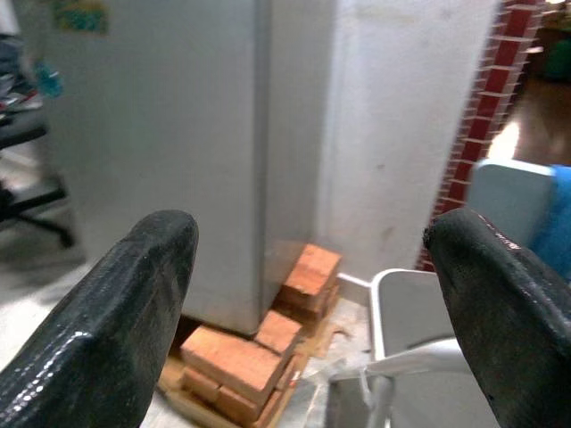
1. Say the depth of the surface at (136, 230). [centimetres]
About 7.9 cm.
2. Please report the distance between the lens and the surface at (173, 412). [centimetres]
About 85.0 cm.
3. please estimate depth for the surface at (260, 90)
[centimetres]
About 51.8 cm.
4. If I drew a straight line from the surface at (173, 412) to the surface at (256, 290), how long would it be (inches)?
About 15.8 in.
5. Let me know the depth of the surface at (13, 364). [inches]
About 2.1 in.
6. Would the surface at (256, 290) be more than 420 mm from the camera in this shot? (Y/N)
Y.
